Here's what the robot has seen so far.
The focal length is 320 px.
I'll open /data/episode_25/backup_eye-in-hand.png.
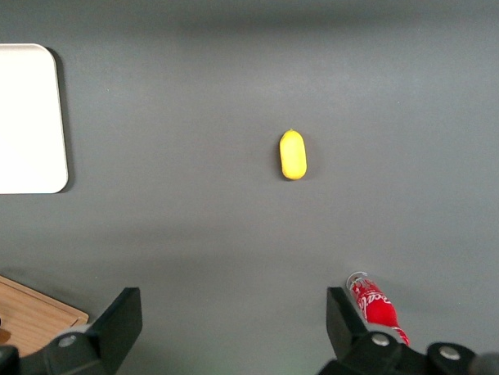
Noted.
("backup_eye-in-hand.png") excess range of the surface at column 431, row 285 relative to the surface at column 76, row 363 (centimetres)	55.3
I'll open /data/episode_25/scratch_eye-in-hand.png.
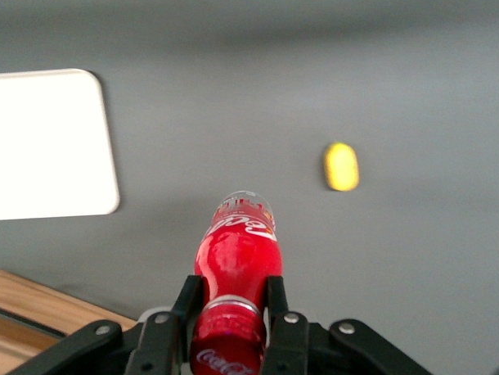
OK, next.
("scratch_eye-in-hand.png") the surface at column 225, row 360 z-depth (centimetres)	10.8
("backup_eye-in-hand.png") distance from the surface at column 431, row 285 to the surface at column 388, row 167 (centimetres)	26.6
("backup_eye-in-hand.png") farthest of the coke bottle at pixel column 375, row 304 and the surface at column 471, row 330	surface at column 471, row 330
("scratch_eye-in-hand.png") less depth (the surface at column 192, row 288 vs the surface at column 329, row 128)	surface at column 192, row 288
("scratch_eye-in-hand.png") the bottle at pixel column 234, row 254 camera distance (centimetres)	14.5
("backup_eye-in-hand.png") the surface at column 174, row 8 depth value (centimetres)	53.5
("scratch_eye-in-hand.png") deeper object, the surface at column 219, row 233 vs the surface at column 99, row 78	surface at column 99, row 78
